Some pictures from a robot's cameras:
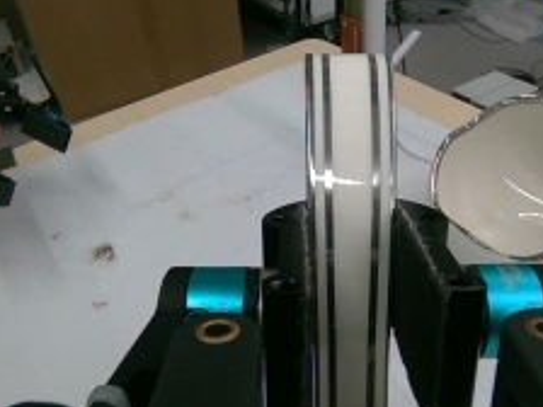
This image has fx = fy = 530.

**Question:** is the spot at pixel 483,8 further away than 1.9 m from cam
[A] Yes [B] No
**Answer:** A

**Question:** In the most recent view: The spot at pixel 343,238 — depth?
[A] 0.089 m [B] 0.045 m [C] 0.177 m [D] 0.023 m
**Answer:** A

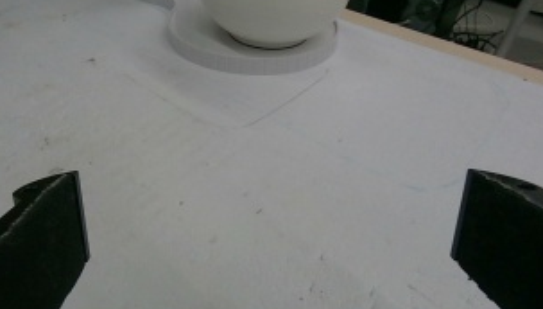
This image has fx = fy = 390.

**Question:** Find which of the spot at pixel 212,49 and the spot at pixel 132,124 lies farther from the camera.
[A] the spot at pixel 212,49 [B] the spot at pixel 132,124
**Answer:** A

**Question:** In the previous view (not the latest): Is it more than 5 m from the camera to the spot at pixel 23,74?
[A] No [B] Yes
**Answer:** A

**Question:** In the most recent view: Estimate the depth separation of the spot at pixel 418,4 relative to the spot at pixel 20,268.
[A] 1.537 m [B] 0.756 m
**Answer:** A

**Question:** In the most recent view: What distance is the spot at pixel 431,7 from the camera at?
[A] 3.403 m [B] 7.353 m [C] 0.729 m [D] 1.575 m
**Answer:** D

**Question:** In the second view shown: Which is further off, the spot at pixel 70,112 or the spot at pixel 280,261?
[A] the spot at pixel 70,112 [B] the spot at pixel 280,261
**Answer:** A

